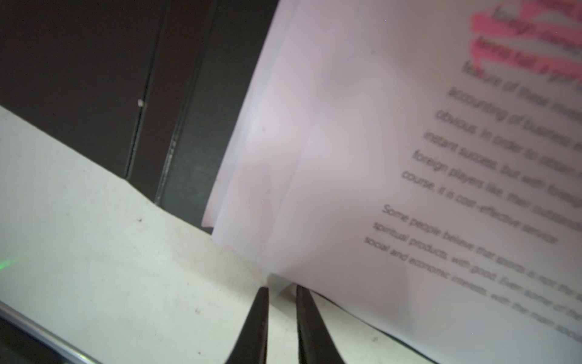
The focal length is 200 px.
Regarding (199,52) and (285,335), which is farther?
(285,335)

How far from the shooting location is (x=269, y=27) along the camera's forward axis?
0.225 ft

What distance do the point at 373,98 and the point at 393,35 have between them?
1.8 cm

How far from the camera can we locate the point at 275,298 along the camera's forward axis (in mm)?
101

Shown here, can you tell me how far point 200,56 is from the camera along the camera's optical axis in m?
0.075

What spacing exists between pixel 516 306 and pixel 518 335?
0.044ft

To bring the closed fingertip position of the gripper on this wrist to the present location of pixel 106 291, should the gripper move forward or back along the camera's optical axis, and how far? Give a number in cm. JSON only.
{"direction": "forward", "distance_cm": 2.6}

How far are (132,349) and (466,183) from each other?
0.650 ft

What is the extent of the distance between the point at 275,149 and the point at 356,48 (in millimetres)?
41

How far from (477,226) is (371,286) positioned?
0.045 m

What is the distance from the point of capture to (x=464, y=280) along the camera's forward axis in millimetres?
80

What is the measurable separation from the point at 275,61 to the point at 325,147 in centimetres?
3.3

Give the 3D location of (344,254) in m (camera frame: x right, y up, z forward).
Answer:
(0.027, -0.029, 0.087)

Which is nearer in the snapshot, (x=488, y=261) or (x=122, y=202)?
(x=488, y=261)

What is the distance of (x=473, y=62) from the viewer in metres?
0.062

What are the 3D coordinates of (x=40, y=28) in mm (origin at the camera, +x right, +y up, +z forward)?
(-98, 58, 83)

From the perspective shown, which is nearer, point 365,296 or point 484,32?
point 484,32

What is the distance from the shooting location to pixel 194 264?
104mm

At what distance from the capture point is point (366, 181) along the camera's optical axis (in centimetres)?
7.6

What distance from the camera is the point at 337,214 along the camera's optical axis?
8.2cm

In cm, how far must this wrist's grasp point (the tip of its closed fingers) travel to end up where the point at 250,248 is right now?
2.5

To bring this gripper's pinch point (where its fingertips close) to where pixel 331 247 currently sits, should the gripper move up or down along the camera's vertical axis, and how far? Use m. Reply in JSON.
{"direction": "up", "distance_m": 0.024}

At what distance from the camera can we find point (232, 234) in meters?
0.093

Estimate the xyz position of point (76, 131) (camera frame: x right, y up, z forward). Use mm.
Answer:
(-93, 21, 93)

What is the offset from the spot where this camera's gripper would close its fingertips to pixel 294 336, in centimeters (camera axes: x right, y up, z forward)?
(0.8, -2.5, 1.1)
